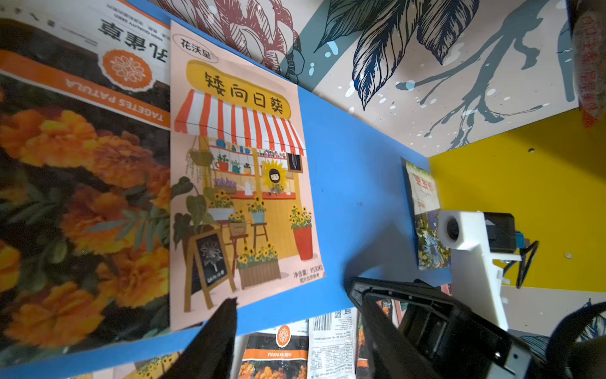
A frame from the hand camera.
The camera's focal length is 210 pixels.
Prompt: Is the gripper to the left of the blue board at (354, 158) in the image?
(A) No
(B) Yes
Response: B

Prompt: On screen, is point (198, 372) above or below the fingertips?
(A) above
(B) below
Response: B

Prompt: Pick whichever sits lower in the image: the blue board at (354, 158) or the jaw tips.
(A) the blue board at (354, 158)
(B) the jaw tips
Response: B

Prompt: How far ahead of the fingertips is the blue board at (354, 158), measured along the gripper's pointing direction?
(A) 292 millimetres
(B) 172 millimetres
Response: B

